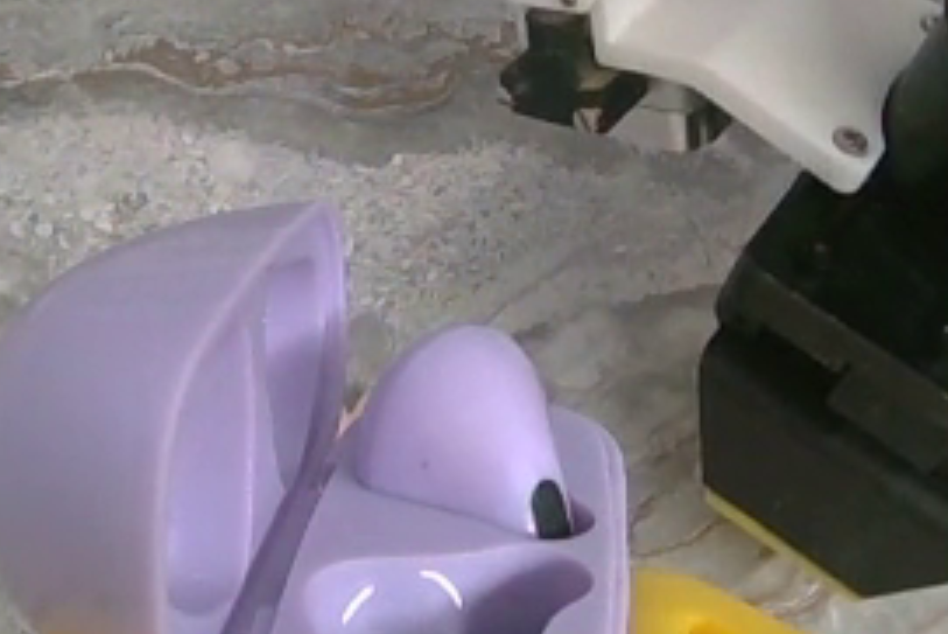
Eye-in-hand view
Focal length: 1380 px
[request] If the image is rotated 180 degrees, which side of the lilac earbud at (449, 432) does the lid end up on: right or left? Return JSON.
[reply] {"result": "right"}
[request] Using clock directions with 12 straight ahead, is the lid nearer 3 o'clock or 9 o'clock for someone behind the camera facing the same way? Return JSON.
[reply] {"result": "9 o'clock"}
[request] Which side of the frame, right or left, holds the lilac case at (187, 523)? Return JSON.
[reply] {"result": "left"}
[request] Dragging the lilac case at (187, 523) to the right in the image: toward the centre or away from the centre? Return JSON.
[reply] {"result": "toward the centre"}
